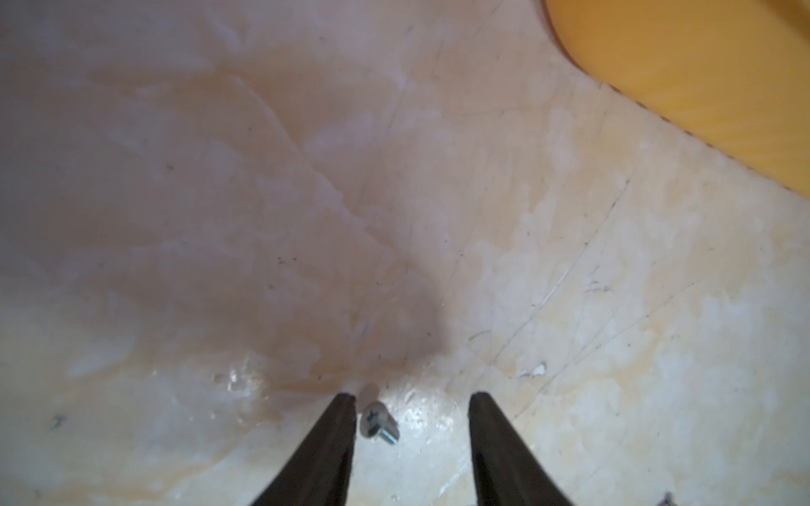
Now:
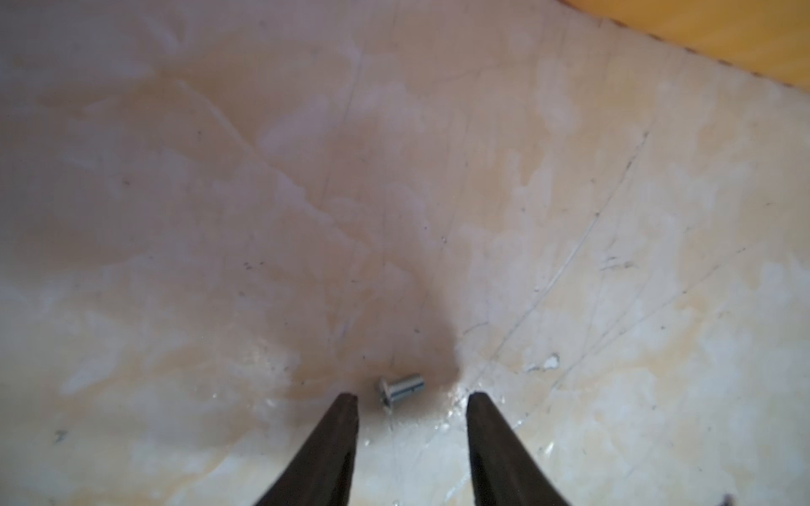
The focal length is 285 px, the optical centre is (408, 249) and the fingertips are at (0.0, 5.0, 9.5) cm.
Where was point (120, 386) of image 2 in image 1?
[132, 371]
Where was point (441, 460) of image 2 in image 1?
[438, 456]
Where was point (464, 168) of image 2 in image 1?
[484, 192]
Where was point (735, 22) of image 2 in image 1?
[702, 106]
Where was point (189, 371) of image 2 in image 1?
[207, 361]
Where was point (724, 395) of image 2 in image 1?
[671, 405]
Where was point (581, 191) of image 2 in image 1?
[575, 223]
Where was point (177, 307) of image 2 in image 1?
[205, 295]
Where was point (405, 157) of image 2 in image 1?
[434, 176]
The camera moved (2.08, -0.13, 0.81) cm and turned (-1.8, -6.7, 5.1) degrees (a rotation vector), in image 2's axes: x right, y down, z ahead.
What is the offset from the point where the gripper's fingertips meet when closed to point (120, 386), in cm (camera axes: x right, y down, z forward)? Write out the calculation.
In image 1: (132, 371)
Lens distortion: small
With the camera's turn undone = (132, 371) rotated by (1.8, 6.7, -5.1) degrees = (203, 370)
Parallax in x = 203 - 120 = 83 px
Pixels from centre = 203 - 408 = -205 px
Depth = (focal length * move right - pixels from centre * move ahead) / parallax = (285 * 2.08 - (-205) * 0.81) / 83 = (592.8 - (-166.05)) / 83 = 758.85 / 83 = 9.1 cm
Right of the camera: about -9.3 cm
Down from the camera: about 4.1 cm
From the fingertips = (right, down, depth) - fingertips = (-9.3, 4.1, 9.1) - (0.0, 5.0, 9.5) = (-9.3, -0.9, -0.4) cm
Would the fingertips close on that exact spot? no
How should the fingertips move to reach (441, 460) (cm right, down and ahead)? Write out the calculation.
In image 1: (438, 456)
Lens distortion: small
With the camera's turn undone = (438, 456) rotated by (1.8, 6.7, -5.1) degrees = (489, 442)
Parallax in x = 489 - 441 = 48 px
Pixels from centre = 489 - 408 = 81 px
Depth = (focal length * move right - pixels from centre * move ahead) / parallax = (285 * 2.08 - 81 * 0.81) / 48 = (592.8 - 65.61) / 48 = 527.19 / 48 = 11.0 cm
Right of the camera: about 1.2 cm
Down from the camera: about 7.7 cm
From the fingertips = (right, down, depth) - fingertips = (1.2, 7.7, 11.0) - (0.0, 5.0, 9.5) = (1.2, 2.7, 1.5) cm
Would the fingertips close on that exact spot? no
